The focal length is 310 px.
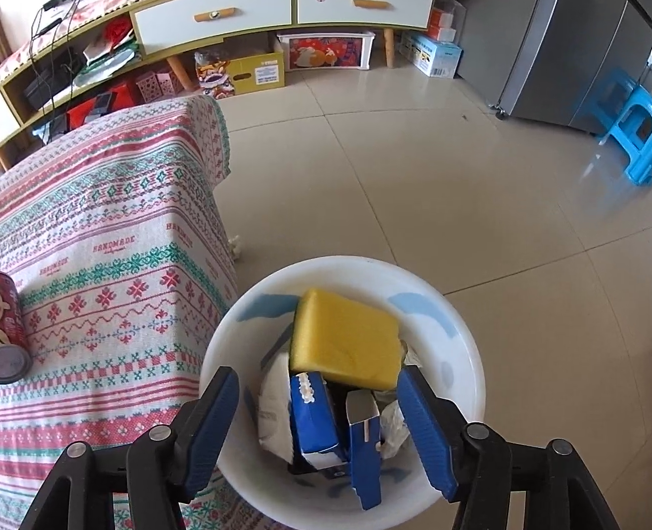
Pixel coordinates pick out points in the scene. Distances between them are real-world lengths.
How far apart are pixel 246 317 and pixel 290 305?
0.040 meters

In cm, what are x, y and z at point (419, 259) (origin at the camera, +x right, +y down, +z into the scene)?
(18.5, -1.3, 59.1)

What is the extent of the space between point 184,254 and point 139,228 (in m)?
0.048

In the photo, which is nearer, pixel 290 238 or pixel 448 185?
pixel 290 238

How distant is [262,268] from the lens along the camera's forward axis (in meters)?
0.566

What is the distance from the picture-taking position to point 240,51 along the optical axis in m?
0.883

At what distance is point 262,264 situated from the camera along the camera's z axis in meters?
0.571

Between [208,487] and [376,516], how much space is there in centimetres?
10.5

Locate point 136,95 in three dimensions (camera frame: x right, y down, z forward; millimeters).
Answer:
(-667, -627, 833)

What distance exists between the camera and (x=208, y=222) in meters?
0.314

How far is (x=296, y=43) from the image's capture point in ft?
2.849

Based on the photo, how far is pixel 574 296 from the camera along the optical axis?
57.2cm

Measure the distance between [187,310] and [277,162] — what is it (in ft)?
1.890

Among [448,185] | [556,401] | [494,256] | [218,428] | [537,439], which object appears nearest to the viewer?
[218,428]

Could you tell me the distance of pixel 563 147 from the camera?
0.897 meters

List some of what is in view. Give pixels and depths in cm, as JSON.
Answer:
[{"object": "white basin", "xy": [462, 341], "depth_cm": 18.9}]

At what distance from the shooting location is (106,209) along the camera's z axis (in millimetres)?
227

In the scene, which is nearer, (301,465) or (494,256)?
(301,465)
